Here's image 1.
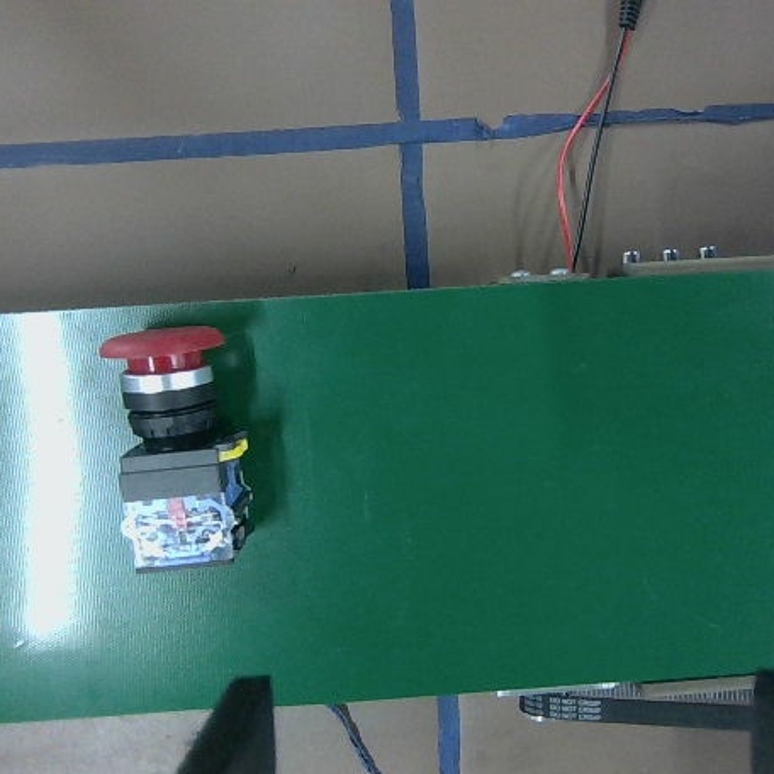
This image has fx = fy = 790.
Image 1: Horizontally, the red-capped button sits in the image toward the left.
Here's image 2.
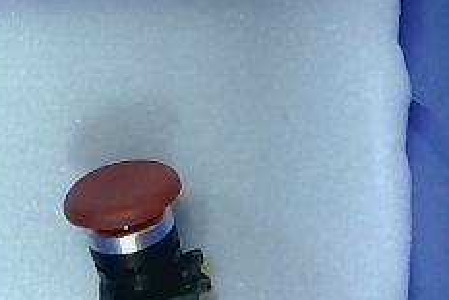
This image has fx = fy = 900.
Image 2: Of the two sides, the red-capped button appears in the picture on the left.
